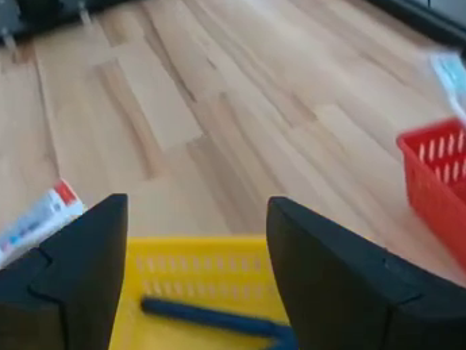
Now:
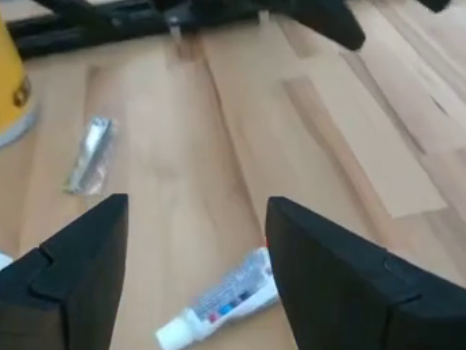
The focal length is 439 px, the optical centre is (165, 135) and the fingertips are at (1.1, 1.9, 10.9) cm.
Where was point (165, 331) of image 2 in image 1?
out of view
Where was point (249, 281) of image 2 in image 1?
[37, 216]
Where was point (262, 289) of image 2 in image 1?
[48, 220]
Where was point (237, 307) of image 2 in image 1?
[26, 236]
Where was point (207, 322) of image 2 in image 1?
out of view
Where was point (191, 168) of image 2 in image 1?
[12, 147]
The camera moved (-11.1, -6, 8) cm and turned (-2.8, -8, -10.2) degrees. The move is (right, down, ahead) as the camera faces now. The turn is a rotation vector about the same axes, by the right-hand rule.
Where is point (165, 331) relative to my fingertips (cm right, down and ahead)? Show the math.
Match in image 1: out of view, so can't triangulate
Depth ≈ 25.9 cm
Right of the camera = (x - centre x) × depth / focal length = (165 - 165) × 25.9 / 439 = 0.0 cm
Down from the camera = (y - centre y) × depth / focal length = (331 - 135) × 25.9 / 439 = 11.6 cm
Offset = (right, down, depth) - fingertips = (0.0, 11.6, 25.9) - (1.1, 1.9, 10.9) = (-1.1, 9.7, 15.0) cm
Between the fingers? no
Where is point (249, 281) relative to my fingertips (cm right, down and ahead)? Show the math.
Match in image 1: (37, 216)
Lens distortion: small
With the camera's turn undone = (37, 216) rotated by (2.8, 8, 10.2) degrees = (92, 174)
Disparity in x = 92 - 249 = -157 px
Pixels from centre = 92 - 165 = -73 px
Depth = (focal length × move right - pixels from centre × move ahead) / disparity = (439 × (-11.1) - (-73) × 8) / (-157) = (-4872.9 - (-584)) / (-157) = -4288.9 / (-157) = 27.3 cm
Right of the camera = (x - centre x) × depth / focal length = (249 - 165) × 27.3 / 439 = 5.2 cm
Down from the camera = (y - centre y) × depth / focal length = (281 - 135) × 27.3 / 439 = 9.1 cm
Offset = (right, down, depth) - fingertips = (5.2, 9.1, 27.3) - (1.1, 1.9, 10.9) = (4.1, 7.2, 16.4) cm
Between the fingers? no
